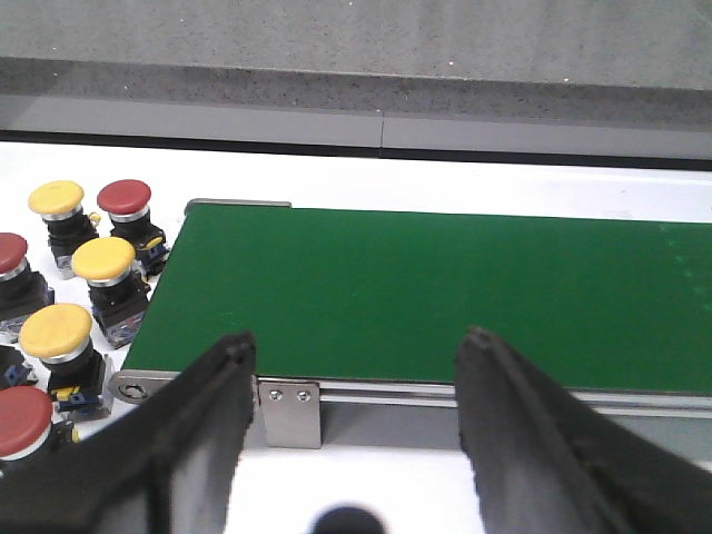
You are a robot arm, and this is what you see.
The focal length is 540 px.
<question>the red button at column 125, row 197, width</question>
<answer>Approx. 3.7 centimeters</answer>
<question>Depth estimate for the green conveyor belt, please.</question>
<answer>Approx. 34.5 centimeters</answer>
